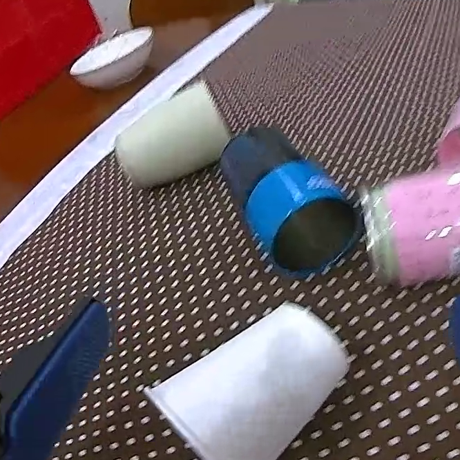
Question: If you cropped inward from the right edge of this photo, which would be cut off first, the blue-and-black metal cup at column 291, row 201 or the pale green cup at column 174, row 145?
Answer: the blue-and-black metal cup

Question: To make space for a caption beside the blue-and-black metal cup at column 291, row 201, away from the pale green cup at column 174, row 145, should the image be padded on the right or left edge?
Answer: right

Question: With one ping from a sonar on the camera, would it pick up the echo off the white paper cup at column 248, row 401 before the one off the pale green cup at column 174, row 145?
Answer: yes

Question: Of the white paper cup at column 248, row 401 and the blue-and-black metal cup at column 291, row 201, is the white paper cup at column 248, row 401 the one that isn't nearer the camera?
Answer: no

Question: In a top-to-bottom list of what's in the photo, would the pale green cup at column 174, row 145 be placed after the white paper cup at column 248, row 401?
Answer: no

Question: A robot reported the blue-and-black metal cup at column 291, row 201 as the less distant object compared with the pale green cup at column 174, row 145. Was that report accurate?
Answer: yes

